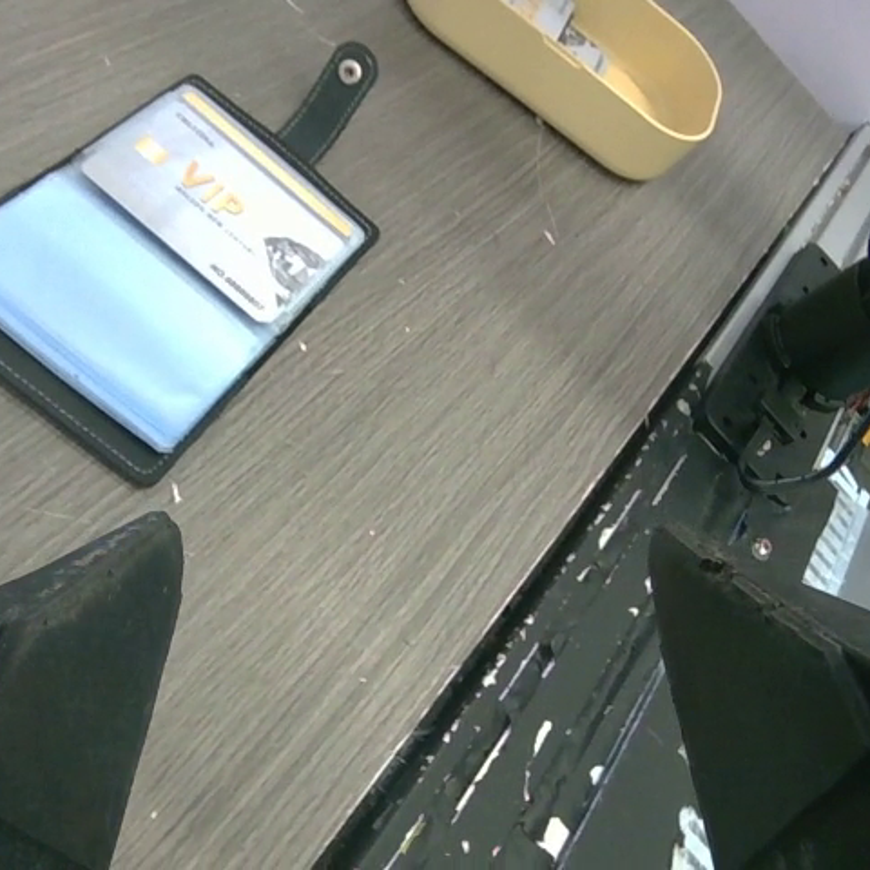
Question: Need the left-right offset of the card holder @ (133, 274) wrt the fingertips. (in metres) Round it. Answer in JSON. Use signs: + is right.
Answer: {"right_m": -0.10}

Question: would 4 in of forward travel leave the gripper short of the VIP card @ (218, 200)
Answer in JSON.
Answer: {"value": true}

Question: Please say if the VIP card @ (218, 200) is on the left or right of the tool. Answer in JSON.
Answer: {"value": "left"}

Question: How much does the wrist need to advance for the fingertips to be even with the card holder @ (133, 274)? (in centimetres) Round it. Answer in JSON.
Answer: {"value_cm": 14}

